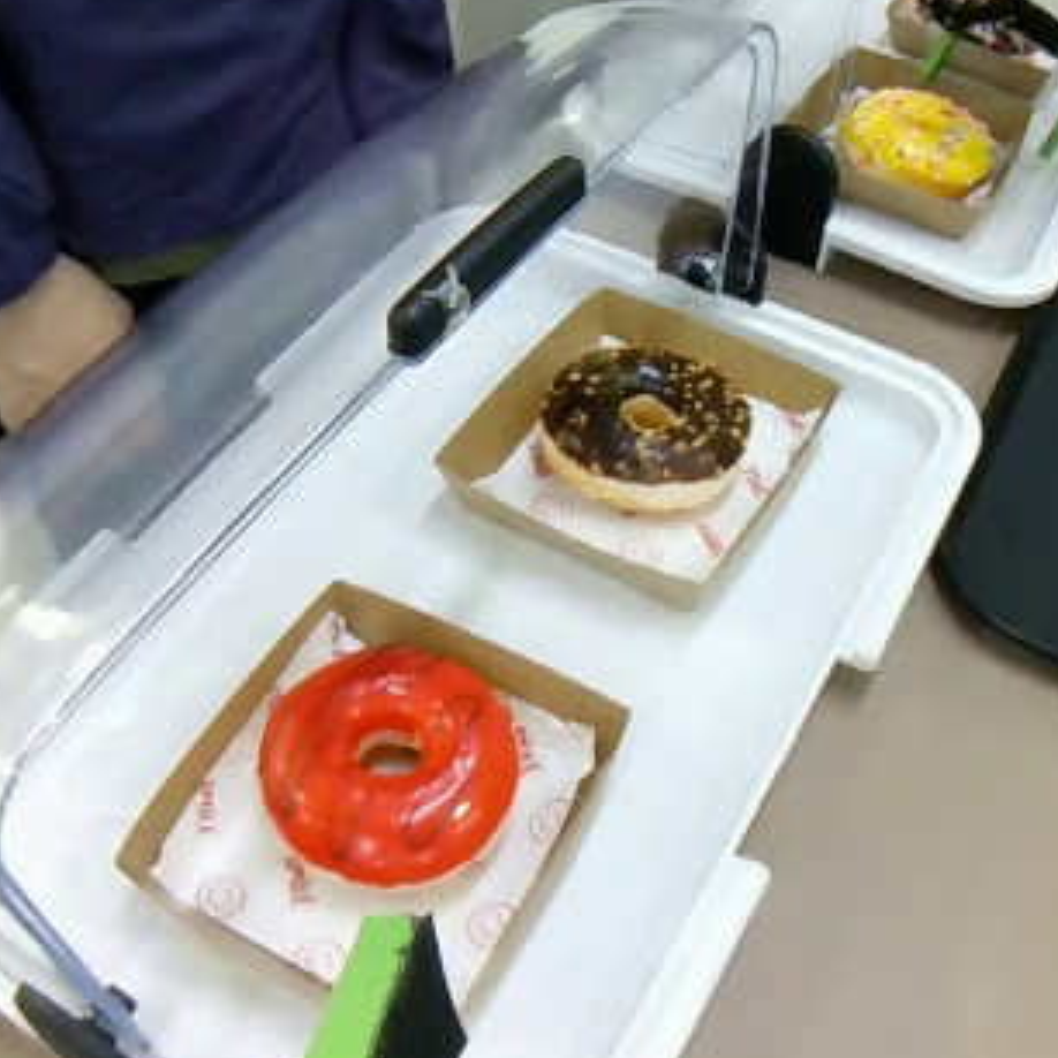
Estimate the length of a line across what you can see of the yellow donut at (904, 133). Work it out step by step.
True span: about 9.5 cm
Edges: (848, 115), (995, 164)
Apparent span = sqrt((995 - 848)^2 + (164 - 115)^2) = 155 px
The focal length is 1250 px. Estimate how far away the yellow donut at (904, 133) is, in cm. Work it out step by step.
Depth = focal length * true span / apparent span = 1250 * 9.5 / 155 = 76.6 cm
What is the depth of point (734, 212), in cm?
58.8
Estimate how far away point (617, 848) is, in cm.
44.9
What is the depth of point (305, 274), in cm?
38.0
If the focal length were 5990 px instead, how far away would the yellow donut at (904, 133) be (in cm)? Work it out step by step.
Depth = focal length * true span / apparent span = 5990 * 9.5 / 155 = 367.1 cm
